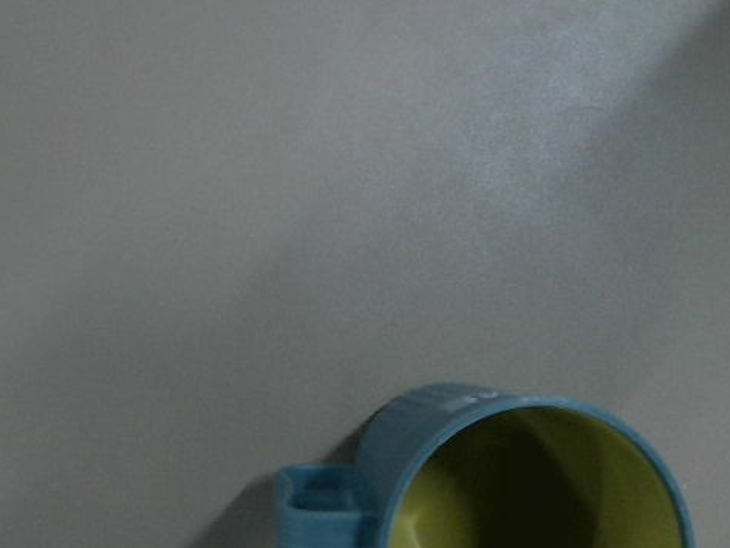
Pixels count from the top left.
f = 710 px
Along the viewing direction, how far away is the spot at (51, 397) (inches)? ~10.3 inches.
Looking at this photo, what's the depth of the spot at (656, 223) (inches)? ~11.9 inches.
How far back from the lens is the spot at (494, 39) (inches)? ~11.8 inches.
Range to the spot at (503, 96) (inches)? ~11.7 inches.
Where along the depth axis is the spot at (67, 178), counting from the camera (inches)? ~10.6 inches.
